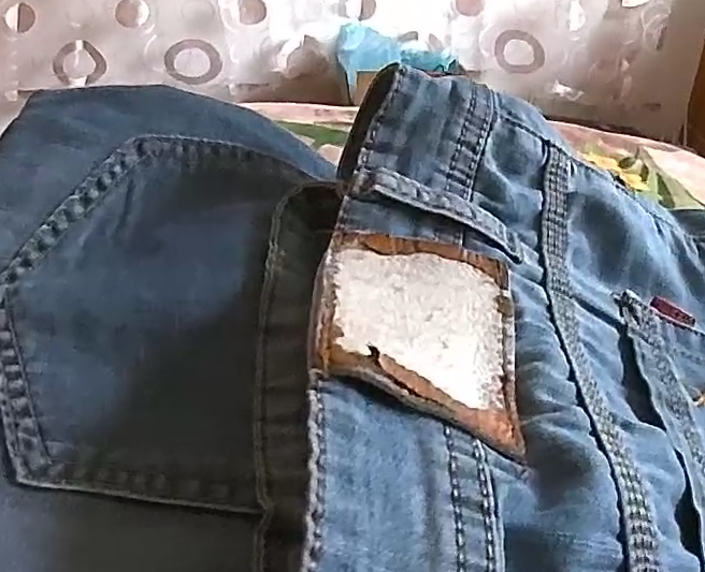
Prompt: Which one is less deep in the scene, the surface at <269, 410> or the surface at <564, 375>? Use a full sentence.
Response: Between the surface at <269, 410> and the surface at <564, 375>, the one more in the foreground is the surface at <269, 410>.

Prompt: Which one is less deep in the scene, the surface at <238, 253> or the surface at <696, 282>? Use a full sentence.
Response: Between the surface at <238, 253> and the surface at <696, 282>, the one more in the foreground is the surface at <238, 253>.

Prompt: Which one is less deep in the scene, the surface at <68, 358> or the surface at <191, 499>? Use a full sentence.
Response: Between the surface at <68, 358> and the surface at <191, 499>, the one more in the foreground is the surface at <191, 499>.

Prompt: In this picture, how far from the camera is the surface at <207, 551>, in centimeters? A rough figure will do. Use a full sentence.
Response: Looking through the camera, the surface at <207, 551> is about 13 cm away.

